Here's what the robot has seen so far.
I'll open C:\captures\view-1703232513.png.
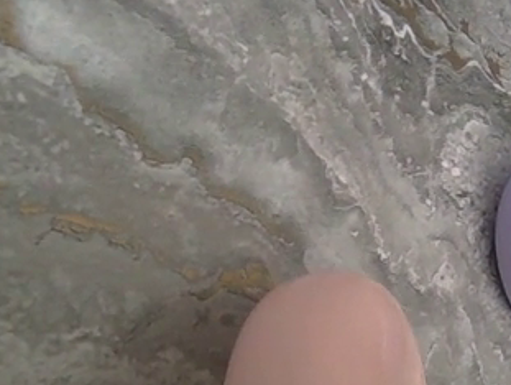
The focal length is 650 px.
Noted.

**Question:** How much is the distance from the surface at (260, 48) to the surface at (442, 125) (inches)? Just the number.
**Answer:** 1.9

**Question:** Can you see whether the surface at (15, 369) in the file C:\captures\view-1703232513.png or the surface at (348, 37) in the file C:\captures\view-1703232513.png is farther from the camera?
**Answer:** surface at (348, 37) in the file C:\captures\view-1703232513.png

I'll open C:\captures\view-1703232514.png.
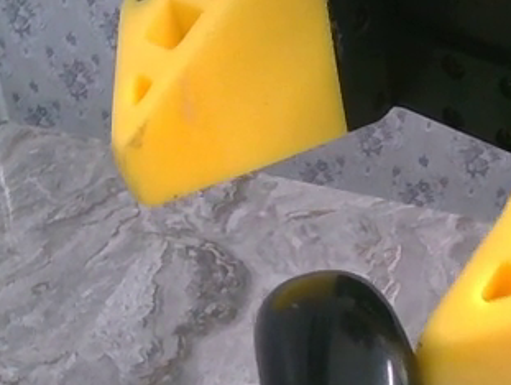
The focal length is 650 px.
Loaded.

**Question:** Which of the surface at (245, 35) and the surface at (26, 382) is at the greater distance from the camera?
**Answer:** surface at (26, 382)

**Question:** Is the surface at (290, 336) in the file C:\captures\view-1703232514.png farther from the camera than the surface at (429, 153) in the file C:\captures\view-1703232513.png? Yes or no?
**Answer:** No

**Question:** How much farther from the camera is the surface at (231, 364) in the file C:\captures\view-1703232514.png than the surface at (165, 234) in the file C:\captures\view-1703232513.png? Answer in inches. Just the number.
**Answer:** 13.7

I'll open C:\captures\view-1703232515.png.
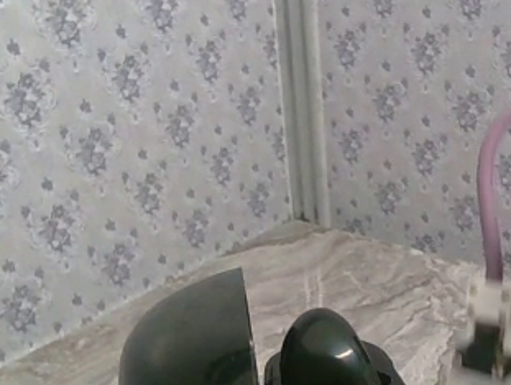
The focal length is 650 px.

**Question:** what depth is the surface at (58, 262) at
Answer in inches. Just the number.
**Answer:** 27.4

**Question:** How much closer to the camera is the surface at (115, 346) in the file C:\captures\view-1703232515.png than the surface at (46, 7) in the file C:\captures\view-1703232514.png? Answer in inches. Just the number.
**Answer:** 4.5

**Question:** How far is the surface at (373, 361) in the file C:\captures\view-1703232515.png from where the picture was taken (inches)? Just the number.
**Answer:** 3.7

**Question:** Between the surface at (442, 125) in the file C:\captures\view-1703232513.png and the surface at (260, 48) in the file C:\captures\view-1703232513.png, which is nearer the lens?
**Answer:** surface at (260, 48) in the file C:\captures\view-1703232513.png

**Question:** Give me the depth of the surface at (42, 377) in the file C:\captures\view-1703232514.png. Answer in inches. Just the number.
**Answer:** 17.4

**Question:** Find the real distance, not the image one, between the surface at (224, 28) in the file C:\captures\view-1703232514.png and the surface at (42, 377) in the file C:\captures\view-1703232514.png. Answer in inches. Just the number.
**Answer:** 15.0

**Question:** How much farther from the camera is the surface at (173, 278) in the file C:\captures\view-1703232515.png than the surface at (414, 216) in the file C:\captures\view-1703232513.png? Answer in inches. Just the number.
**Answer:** 26.4

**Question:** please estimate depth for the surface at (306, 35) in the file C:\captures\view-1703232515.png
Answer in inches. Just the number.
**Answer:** 34.5

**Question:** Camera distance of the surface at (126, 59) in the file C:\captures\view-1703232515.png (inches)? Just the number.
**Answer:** 28.5

